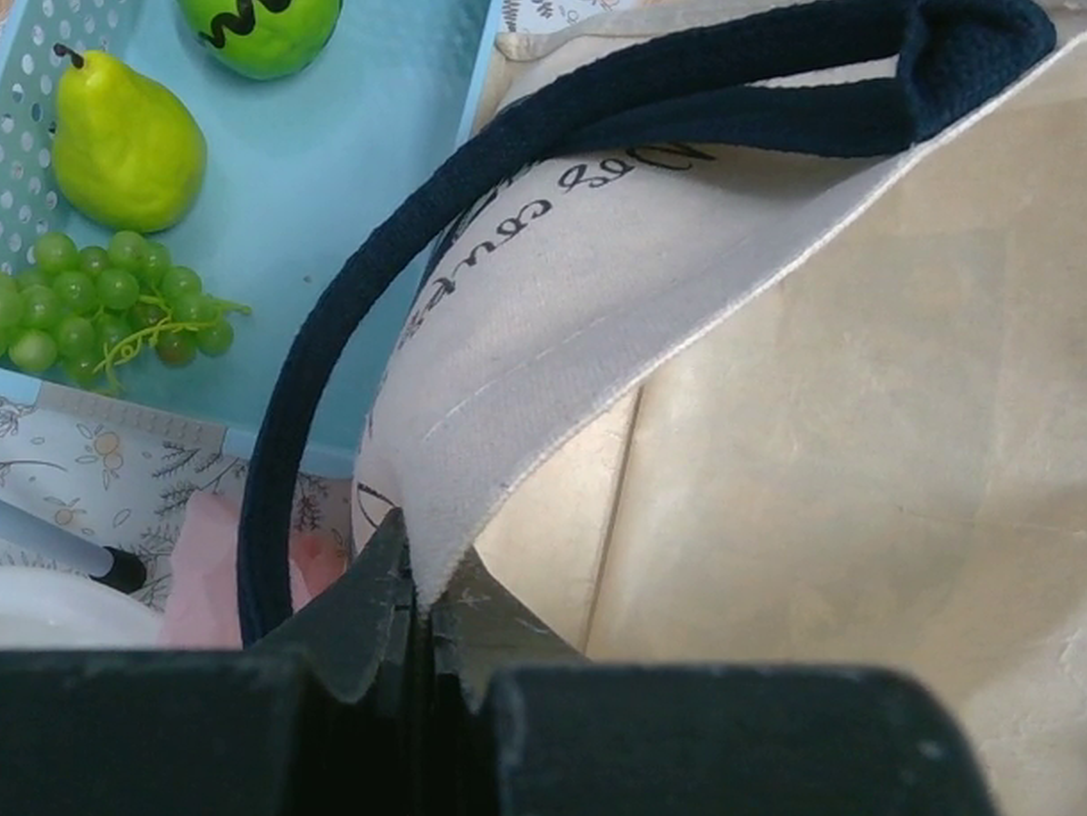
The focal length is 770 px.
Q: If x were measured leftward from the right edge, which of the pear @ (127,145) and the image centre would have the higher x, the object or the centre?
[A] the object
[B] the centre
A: [A]
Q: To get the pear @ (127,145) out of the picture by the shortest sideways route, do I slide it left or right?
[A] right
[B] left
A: [B]
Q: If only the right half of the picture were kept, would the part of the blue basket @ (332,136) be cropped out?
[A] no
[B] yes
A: [B]
